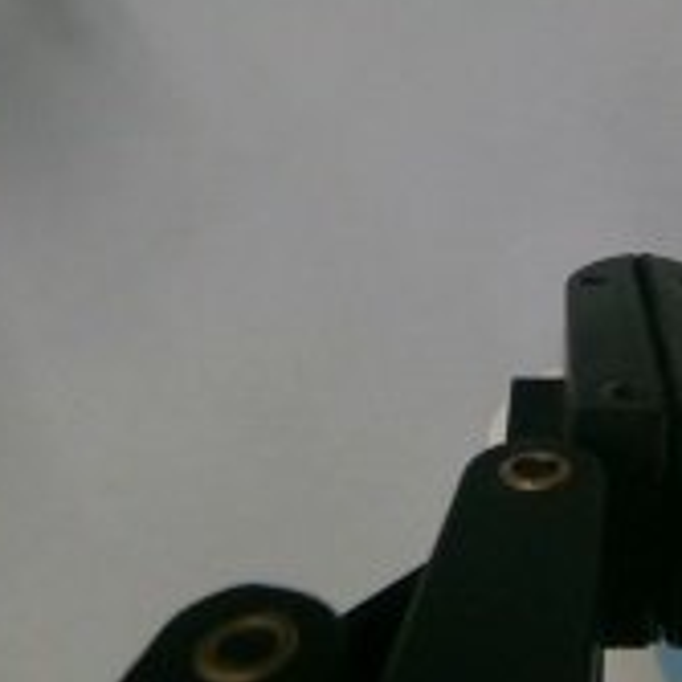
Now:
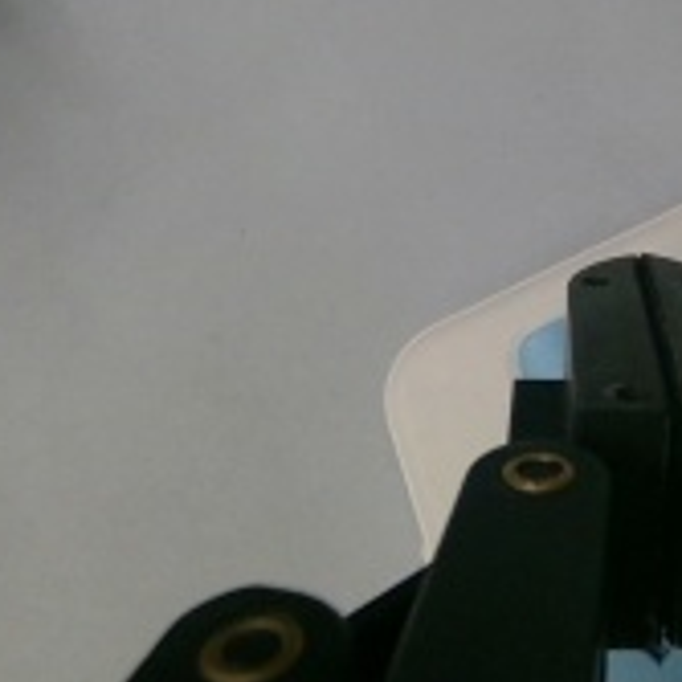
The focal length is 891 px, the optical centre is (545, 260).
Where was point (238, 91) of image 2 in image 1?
[315, 123]
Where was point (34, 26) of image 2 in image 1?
[105, 48]
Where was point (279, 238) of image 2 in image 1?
[360, 274]
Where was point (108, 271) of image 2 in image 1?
[188, 300]
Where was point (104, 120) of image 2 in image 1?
[179, 147]
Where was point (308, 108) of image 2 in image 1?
[386, 143]
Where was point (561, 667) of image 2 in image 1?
on the gripper
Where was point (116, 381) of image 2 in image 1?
[200, 411]
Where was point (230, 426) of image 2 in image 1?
[316, 460]
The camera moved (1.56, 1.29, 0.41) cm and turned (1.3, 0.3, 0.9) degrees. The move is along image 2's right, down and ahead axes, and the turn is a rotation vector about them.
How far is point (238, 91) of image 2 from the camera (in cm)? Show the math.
Match in image 1: (315, 123)
Lens distortion: small
Corrected for the turn = (315, 123) rotated by (-1.3, -0.3, -0.9) degrees = (309, 147)
Disparity in x = 309 - 238 = 71 px
Pixels from centre = 309 - 545 = -236 px
Depth = (focal length · move right - pixels from centre · move ahead) / disparity = (891 · 1.56 - (-236) · 0.41) / 71 = (1389.96 - (-96.76)) / 71 = 1486.72 / 71 = 20.9 cm
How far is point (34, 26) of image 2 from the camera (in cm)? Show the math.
Match in image 1: (105, 48)
Lens distortion: small
Corrected for the turn = (105, 48) rotated by (-1.3, -0.3, -0.9) degrees = (98, 76)
Disparity in x = 98 - 34 = 64 px
Pixels from centre = 98 - 545 = -447 px
Depth = (focal length · move right - pixels from centre · move ahead) / disparity = (891 · 1.56 - (-447) · 0.41) / 64 = (1389.96 - (-183.27)) / 64 = 1573.23 / 64 = 24.6 cm
